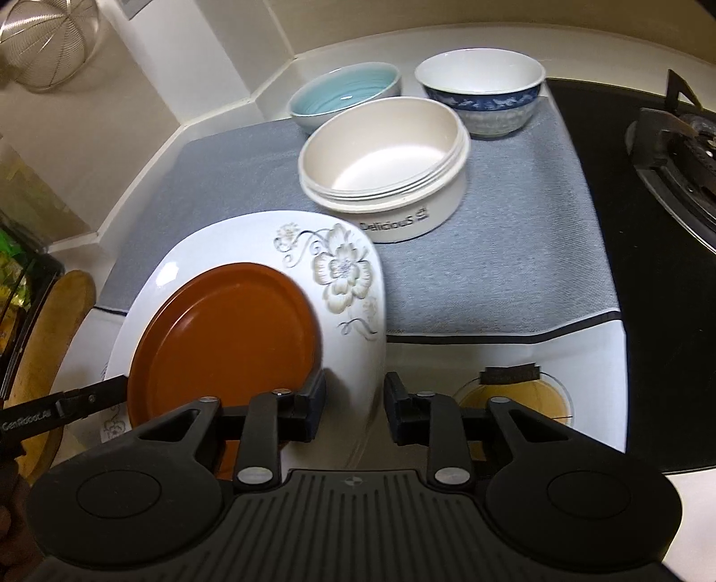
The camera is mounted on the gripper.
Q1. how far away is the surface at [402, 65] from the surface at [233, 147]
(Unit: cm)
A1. about 27.0 centimetres

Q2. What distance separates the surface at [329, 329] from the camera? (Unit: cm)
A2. about 15.4 centimetres

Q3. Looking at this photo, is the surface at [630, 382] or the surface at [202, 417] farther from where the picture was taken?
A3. the surface at [630, 382]

